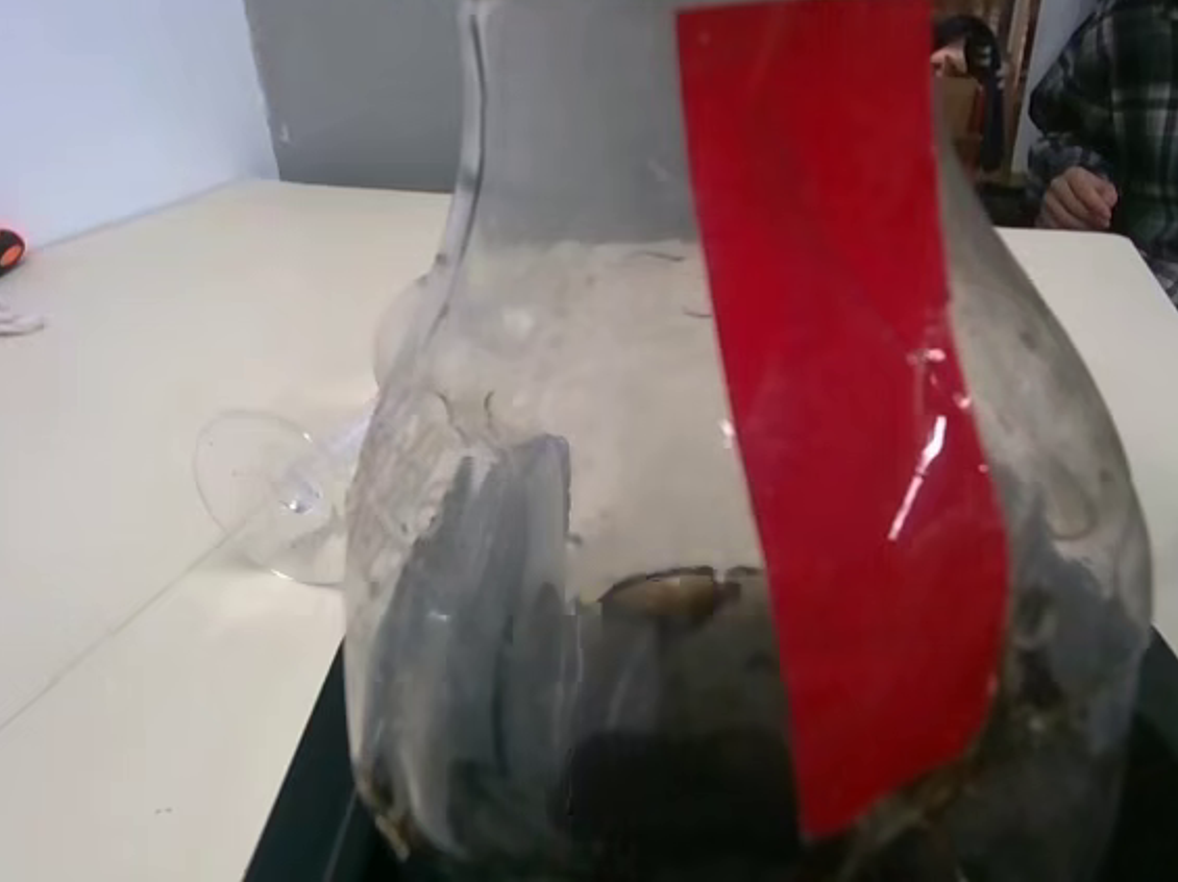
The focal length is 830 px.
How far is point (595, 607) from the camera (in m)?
0.060
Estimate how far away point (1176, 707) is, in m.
0.069
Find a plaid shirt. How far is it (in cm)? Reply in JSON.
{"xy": [1168, 99], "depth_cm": 94.9}
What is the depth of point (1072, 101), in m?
1.053
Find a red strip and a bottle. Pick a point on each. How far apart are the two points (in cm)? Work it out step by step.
Red strip: pixel (805, 90), depth ≈ 5.7 cm
Bottle: pixel (828, 386), depth ≈ 6.0 cm
Offset across the image ≈ 2.1 cm
Depth offset = 6.0 - 5.7 = 0.3 cm
Total distance = √(offset across the image² + depth offset²) = √(2.1² + 0.3²) = 2.1 cm
